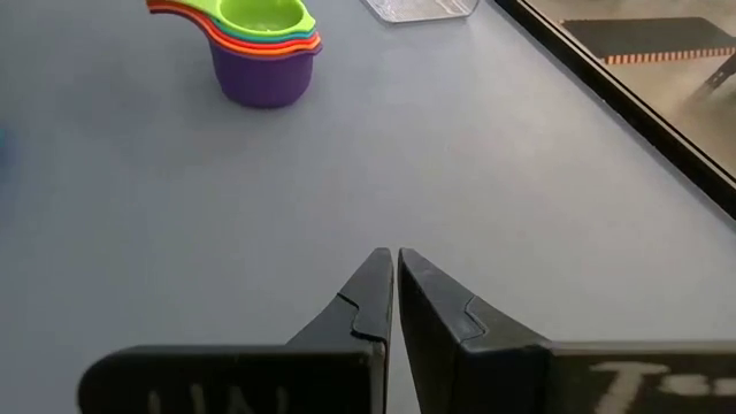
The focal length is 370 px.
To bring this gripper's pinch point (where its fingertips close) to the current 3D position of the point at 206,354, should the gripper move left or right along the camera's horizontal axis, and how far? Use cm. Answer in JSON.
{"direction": "left", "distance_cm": 2.6}

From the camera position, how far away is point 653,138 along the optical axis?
1.223 ft

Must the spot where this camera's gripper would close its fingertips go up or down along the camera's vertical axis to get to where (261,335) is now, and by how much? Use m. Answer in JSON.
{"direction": "down", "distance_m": 0.054}

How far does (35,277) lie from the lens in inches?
8.35

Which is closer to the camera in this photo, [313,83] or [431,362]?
[431,362]

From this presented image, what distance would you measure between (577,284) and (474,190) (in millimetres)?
102

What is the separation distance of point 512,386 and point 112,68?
0.39 meters

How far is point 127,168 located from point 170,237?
0.07 metres

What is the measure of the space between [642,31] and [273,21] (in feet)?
11.92

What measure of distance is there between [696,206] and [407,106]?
0.28m

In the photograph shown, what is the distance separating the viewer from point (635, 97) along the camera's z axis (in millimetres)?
388

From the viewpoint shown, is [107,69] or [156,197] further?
[107,69]

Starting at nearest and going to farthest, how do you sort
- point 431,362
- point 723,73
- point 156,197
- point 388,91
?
point 431,362 → point 156,197 → point 388,91 → point 723,73

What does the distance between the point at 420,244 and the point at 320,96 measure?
168 mm

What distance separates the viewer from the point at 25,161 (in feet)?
0.83

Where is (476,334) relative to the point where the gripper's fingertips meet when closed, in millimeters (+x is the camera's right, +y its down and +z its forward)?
(8, 2, -48)

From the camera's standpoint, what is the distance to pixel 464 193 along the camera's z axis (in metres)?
0.30

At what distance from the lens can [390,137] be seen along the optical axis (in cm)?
32.4

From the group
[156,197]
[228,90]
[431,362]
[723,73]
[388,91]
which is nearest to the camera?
[431,362]

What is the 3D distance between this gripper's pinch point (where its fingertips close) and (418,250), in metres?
0.16

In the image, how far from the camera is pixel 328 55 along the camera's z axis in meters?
0.38

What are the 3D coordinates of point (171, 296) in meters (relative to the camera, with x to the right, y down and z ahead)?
(-0.114, 0.050, 0.218)

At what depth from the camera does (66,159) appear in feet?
0.85

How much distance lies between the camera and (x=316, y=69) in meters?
0.36

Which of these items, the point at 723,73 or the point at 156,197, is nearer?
the point at 156,197

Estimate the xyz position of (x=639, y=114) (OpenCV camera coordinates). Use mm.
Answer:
(282, -98, 379)

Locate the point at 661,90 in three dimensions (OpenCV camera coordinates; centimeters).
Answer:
(187.6, -75.8, 233.4)
